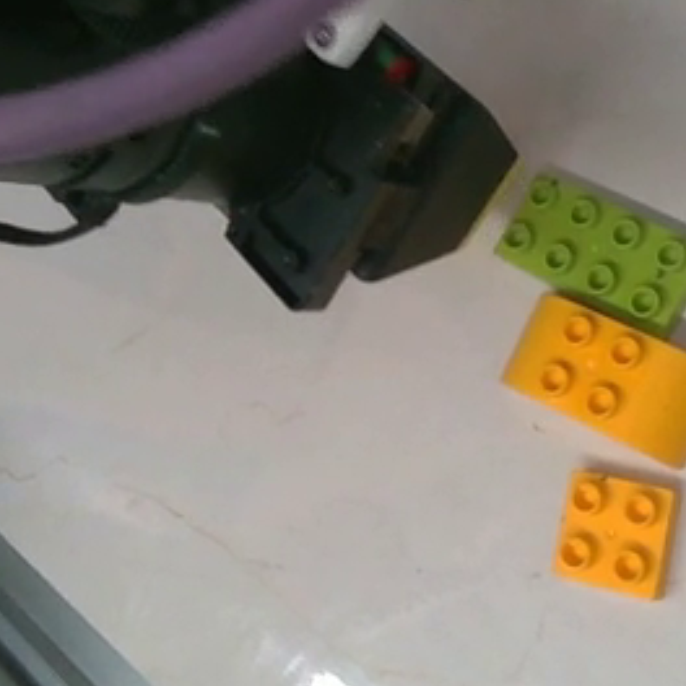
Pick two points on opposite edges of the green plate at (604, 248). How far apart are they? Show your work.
Actual span ≈ 3.5 cm
Endpoints: (583, 300), (629, 201)
Span in pixels = sqrt((629 - 583)^2 + (300 - 201)^2) = 109 px
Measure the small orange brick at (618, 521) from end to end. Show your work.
Actual span ≈ 3.5 cm
Endpoints: (606, 591), (627, 470)
Span in pixels = sqrt((627 - 606)^2 + (591 - 470)^2) = 123 px
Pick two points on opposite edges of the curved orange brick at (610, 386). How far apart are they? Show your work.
Actual span ≈ 3.1 cm
Endpoints: (590, 427), (639, 330)
Span in pixels = sqrt((639 - 590)^2 + (427 - 330)^2) = 109 px
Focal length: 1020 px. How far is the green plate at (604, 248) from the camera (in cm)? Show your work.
Depth = focal length * actual span / span in pixels = 1020 * 3.5 / 109 = 32.8 cm
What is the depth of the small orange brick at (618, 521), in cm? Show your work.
Depth = focal length * actual span / span in pixels = 1020 * 3.5 / 123 = 29.0 cm
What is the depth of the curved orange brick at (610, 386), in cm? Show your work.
Depth = focal length * actual span / span in pixels = 1020 * 3.1 / 109 = 29.0 cm
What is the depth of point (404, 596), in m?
0.328
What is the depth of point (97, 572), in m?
0.386
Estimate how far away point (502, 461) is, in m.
0.326
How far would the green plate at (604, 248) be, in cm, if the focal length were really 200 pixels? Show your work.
Depth = focal length * actual span / span in pixels = 200 * 3.5 / 109 = 6.4 cm
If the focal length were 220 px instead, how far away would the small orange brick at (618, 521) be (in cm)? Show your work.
Depth = focal length * actual span / span in pixels = 220 * 3.5 / 123 = 6.3 cm
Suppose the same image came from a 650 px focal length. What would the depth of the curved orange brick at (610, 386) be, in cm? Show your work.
Depth = focal length * actual span / span in pixels = 650 * 3.1 / 109 = 18.5 cm
